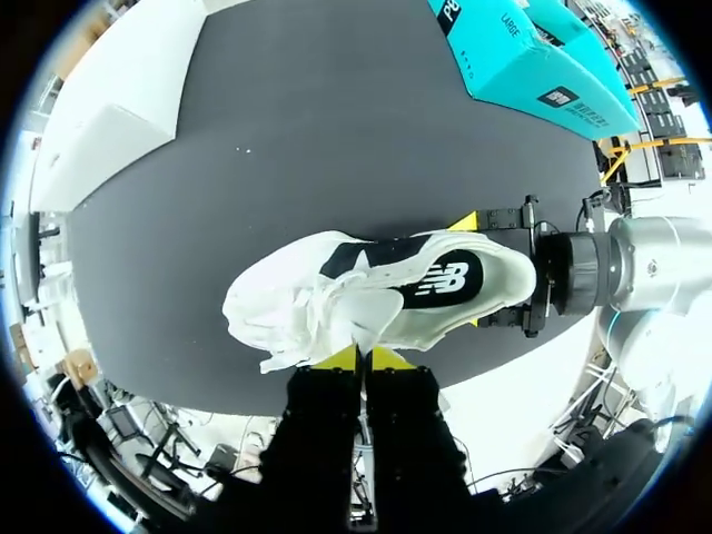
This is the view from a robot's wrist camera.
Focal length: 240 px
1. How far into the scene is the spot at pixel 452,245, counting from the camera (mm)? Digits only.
183
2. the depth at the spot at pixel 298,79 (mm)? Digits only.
217
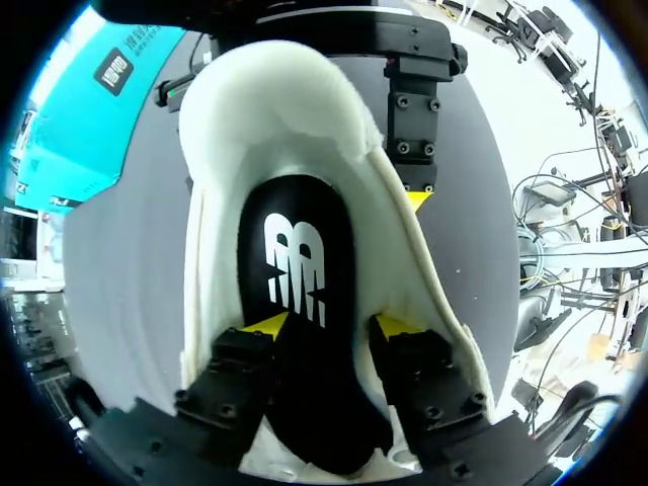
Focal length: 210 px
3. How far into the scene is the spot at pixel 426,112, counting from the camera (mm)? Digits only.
73
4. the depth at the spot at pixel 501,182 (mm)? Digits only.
146
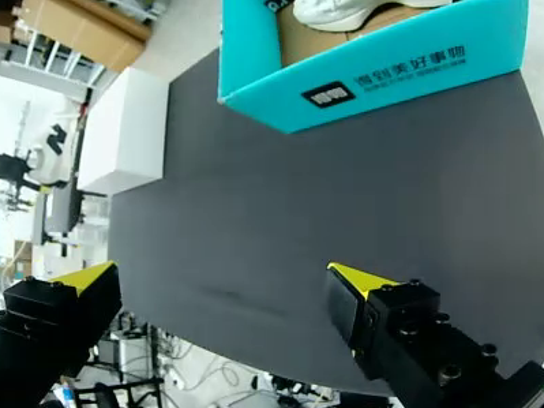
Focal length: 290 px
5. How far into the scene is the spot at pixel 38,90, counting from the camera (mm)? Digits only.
3369
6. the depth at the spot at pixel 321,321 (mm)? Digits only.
406
